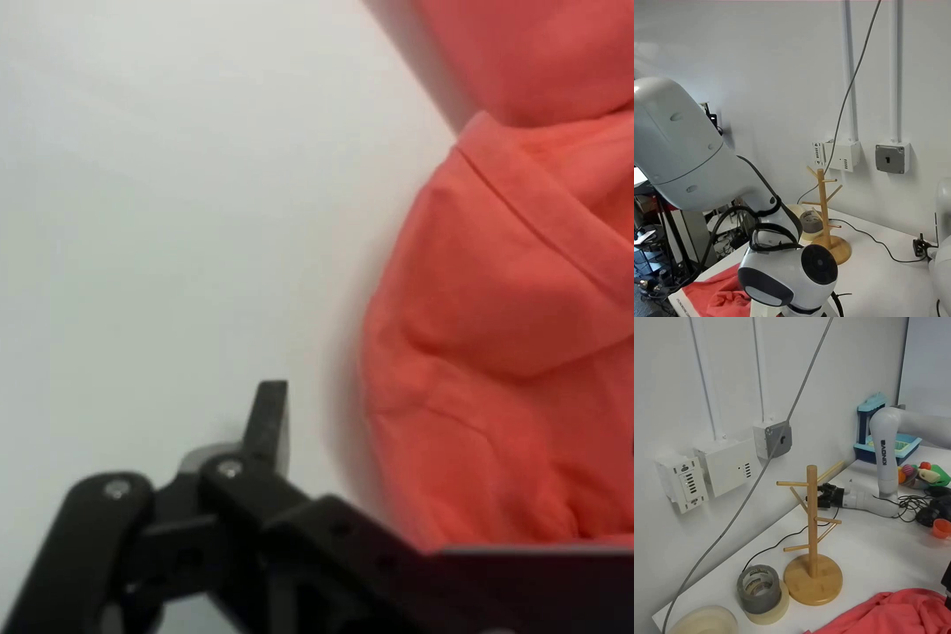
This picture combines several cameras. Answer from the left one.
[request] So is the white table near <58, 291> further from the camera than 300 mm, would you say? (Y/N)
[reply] N.
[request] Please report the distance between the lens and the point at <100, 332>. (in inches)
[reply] 7.2 in, roughly.
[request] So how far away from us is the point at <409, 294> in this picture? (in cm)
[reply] Depth: 18.8 cm.
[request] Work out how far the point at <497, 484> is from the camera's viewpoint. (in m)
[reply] 0.210 m.
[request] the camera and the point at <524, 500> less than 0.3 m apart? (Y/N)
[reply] Y.
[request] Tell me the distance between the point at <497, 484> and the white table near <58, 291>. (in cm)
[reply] Close to 14.7 cm.
